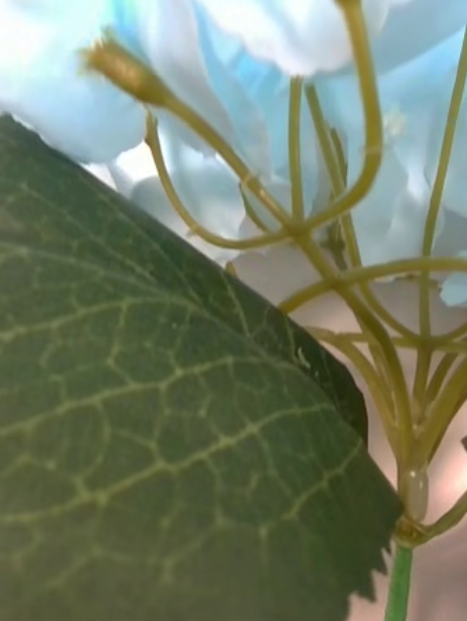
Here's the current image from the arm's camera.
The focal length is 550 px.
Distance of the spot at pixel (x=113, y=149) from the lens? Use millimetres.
81 mm or so.

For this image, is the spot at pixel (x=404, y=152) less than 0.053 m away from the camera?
no

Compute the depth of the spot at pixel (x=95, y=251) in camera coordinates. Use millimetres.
Depth: 64 mm.

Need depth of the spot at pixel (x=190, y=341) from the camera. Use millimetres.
The spot at pixel (x=190, y=341) sits about 54 mm away.

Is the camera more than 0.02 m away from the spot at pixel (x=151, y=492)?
yes

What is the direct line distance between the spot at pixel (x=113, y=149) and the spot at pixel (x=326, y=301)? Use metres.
Close to 0.052 m.

